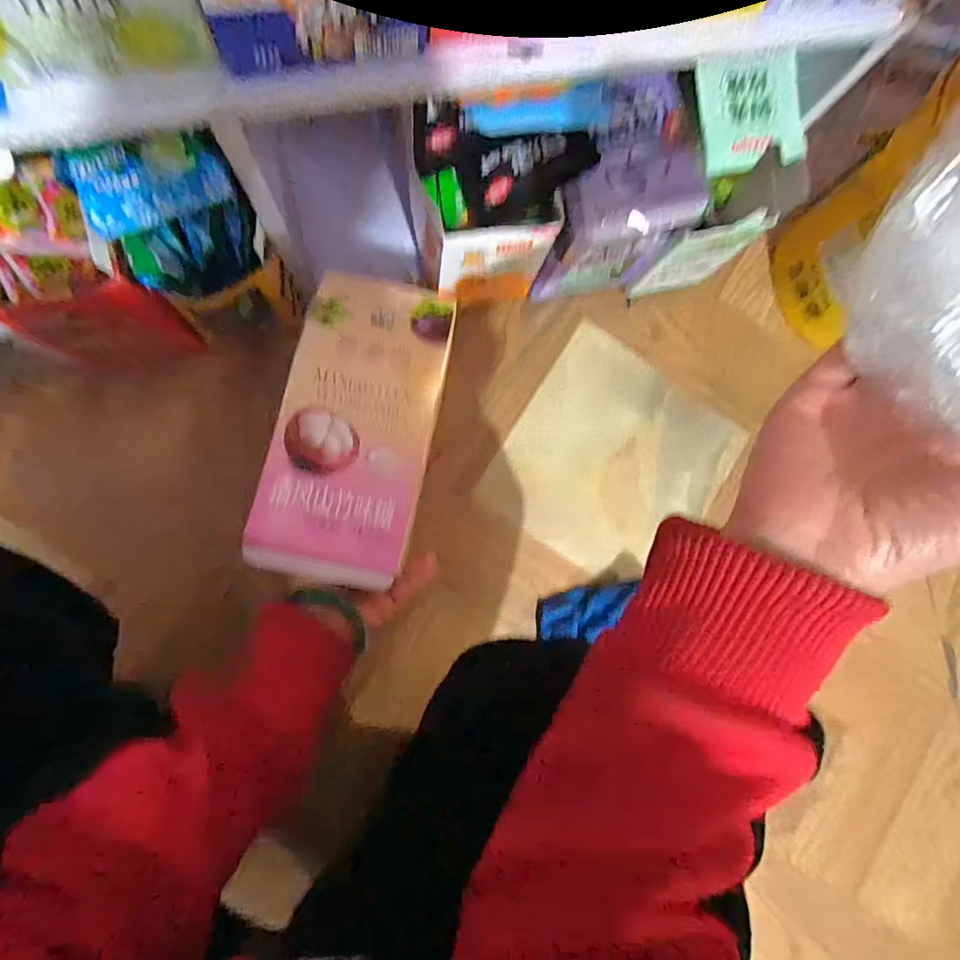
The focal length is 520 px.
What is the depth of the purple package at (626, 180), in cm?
56.4
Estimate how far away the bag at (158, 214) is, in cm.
41.4
